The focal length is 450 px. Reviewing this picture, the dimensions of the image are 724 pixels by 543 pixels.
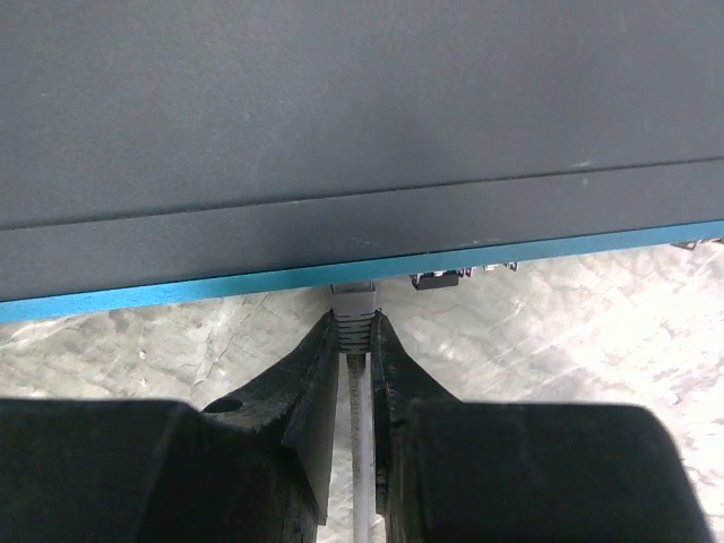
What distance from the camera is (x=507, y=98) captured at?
0.097 metres

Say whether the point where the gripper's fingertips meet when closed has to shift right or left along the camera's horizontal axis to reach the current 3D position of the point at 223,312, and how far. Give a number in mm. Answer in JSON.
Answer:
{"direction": "left", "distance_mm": 43}

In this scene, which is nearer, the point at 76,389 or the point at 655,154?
the point at 655,154

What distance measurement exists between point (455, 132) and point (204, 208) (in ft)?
0.187

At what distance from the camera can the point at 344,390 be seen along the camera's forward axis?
0.534ft

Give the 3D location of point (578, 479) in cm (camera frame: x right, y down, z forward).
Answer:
(1.4, 1.4, 3.0)

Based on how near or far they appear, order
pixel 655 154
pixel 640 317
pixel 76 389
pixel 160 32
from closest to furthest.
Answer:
pixel 160 32 → pixel 655 154 → pixel 76 389 → pixel 640 317

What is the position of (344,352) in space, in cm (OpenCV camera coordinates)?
(-0.9, 2.7, 14.5)

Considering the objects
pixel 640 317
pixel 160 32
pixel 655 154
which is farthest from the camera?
pixel 640 317

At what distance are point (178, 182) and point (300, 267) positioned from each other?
0.103ft

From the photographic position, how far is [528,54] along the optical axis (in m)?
0.095

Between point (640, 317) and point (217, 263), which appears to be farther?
point (640, 317)

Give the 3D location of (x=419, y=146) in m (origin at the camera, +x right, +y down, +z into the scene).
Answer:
(0.011, -0.027, 0.098)

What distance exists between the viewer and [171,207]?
0.094 meters

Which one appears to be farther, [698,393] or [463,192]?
[698,393]

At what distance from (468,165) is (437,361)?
0.085 meters

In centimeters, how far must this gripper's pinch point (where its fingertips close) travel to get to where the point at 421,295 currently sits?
2.5

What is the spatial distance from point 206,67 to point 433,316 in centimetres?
10.6

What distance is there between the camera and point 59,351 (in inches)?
5.61

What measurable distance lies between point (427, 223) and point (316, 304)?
0.200ft

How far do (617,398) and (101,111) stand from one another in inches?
7.85

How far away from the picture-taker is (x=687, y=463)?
19.8 cm

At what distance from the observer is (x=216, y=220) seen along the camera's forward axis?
9.6cm

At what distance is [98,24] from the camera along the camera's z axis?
0.082m

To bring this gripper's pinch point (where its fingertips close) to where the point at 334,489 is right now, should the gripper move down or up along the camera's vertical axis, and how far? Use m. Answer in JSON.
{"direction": "down", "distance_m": 0.068}

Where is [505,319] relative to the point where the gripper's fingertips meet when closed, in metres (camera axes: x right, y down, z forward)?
(0.054, 0.000, 0.013)

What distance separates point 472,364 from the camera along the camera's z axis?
16.6 centimetres
